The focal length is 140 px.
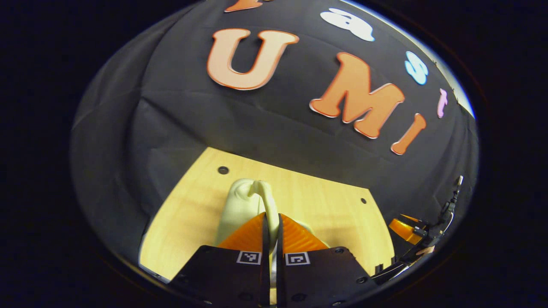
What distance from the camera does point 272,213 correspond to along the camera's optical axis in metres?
0.126

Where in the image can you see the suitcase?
(244, 205)

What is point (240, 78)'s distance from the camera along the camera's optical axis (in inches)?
15.32

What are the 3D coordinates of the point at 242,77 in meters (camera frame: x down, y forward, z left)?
(-0.308, 0.388, 0.106)

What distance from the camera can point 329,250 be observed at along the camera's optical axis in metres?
0.064

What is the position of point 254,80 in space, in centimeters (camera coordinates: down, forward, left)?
(-29.6, 39.5, 6.6)

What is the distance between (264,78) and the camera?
0.388 meters

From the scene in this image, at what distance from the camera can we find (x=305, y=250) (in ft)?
0.238

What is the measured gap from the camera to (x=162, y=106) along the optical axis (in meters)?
0.448

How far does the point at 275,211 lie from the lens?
5.03 inches

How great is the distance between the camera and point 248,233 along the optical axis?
0.098m
